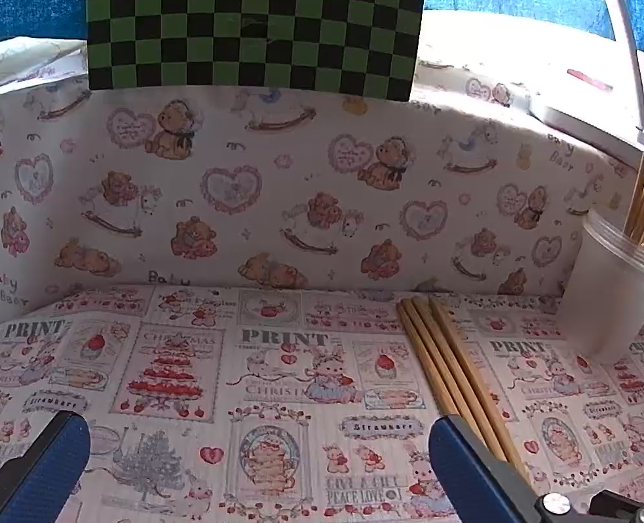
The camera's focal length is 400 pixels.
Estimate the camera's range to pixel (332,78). 0.198m
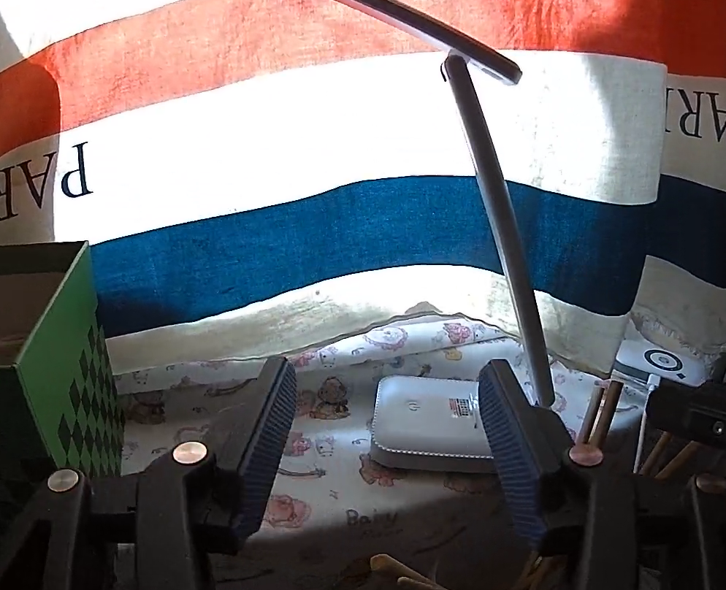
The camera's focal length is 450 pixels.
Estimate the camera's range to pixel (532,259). 0.254m
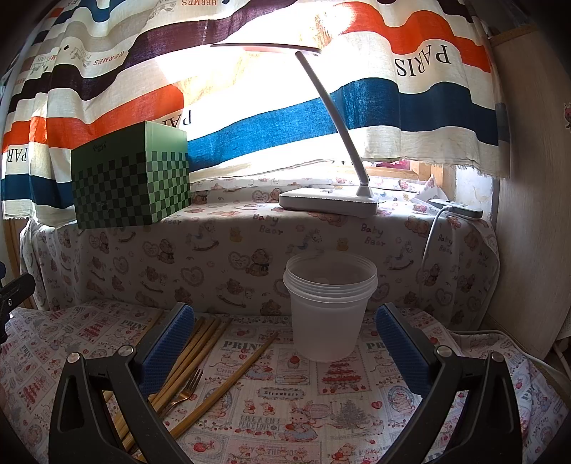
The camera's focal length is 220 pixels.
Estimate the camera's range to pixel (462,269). 0.276m
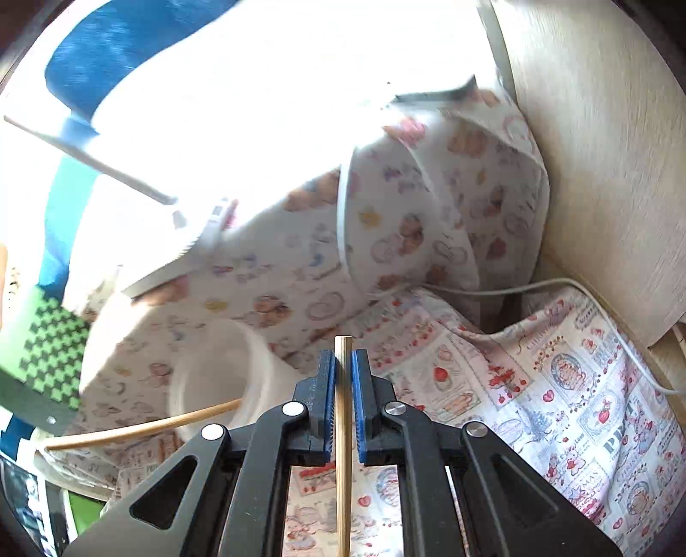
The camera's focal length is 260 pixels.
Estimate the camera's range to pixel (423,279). 0.257m
